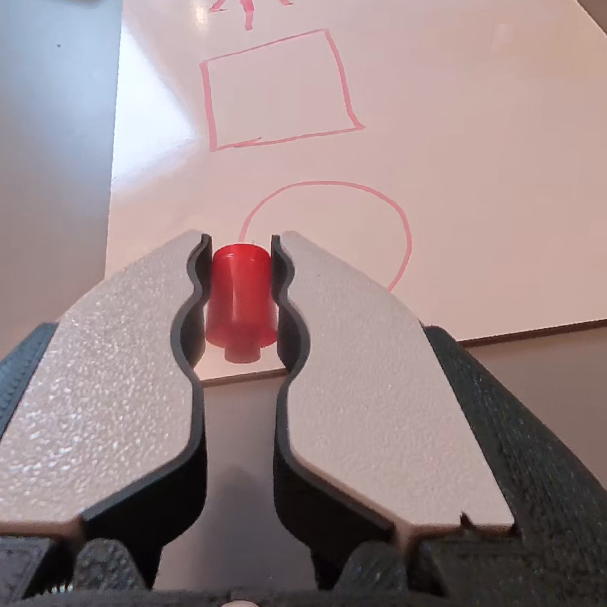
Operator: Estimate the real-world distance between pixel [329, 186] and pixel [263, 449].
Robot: Roughly 108 millimeters.
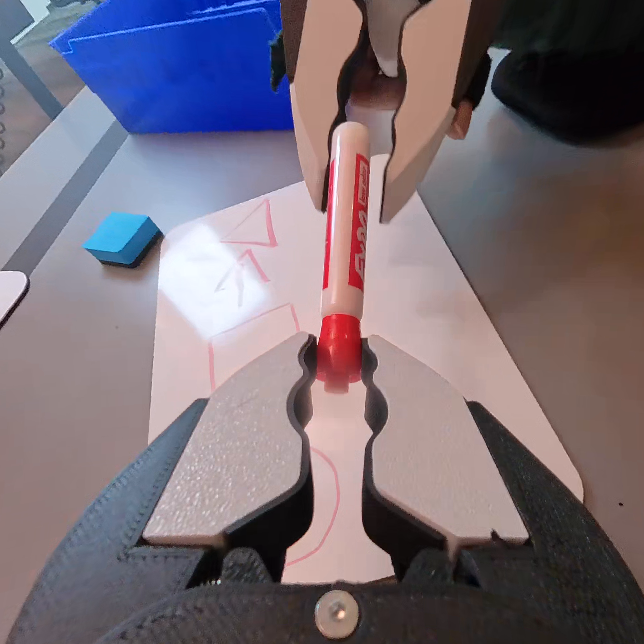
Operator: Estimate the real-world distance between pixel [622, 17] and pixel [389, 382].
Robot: Roughly 335 millimeters.
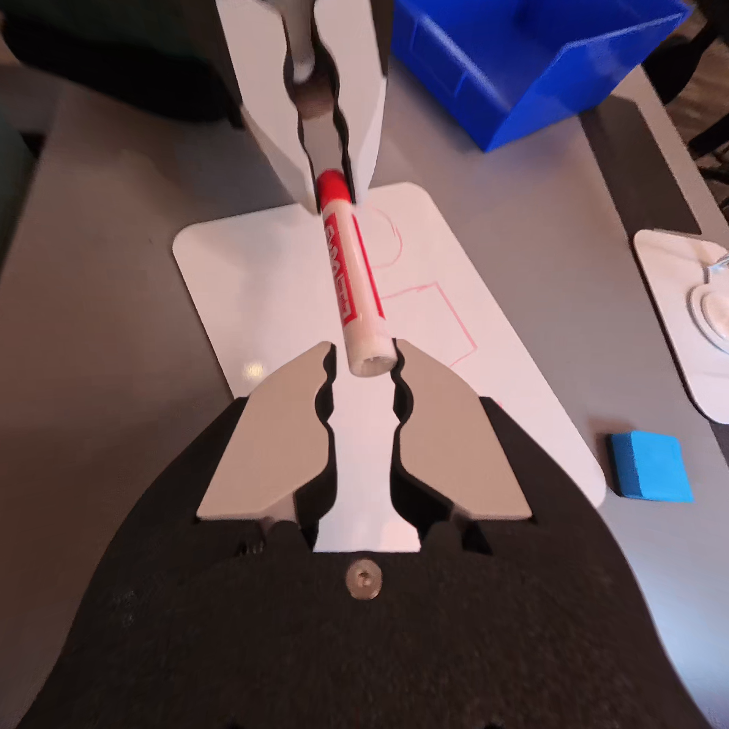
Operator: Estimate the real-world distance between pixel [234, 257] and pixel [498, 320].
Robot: Roughly 223 millimeters.
